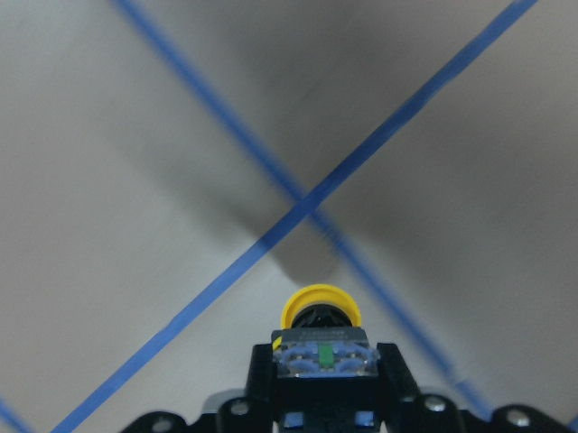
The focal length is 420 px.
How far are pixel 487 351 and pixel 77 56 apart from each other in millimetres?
355

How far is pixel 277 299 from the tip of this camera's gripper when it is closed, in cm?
13.8

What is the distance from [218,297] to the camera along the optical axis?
0.965 ft

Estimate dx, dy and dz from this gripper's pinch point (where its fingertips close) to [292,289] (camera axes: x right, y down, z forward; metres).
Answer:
(-0.012, -0.007, 0.136)

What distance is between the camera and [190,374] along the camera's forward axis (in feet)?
0.970

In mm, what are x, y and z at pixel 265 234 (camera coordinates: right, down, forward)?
(-18, 12, 292)

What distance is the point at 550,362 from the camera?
312 millimetres

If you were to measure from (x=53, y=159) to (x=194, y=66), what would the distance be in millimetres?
114

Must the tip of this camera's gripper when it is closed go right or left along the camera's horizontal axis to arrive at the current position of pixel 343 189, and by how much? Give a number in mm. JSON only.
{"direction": "right", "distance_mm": 24}

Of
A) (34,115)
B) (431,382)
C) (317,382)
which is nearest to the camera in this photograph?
(317,382)

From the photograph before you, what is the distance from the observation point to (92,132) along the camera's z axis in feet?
0.927

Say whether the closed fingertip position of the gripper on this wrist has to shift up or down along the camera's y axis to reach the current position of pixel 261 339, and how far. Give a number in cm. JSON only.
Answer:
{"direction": "down", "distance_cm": 2.9}

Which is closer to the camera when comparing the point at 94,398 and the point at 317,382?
the point at 317,382

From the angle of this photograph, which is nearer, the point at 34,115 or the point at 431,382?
the point at 34,115

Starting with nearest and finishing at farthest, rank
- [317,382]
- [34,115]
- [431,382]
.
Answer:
1. [317,382]
2. [34,115]
3. [431,382]

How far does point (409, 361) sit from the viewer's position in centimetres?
30.4

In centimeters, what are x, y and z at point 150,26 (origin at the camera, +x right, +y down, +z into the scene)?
(-9.5, -12.9, 28.1)

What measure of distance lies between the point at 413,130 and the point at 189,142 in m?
0.155

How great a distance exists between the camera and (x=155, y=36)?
0.922 ft

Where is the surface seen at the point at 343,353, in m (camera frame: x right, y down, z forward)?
(0.018, 0.047, 0.145)

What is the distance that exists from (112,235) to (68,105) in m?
0.092

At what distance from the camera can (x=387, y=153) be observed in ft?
0.960

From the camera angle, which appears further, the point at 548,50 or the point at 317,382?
the point at 548,50

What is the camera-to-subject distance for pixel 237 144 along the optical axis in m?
0.287

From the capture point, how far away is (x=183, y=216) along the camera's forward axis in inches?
11.38

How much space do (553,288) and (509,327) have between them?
0.043 metres

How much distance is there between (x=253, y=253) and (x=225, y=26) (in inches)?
6.12
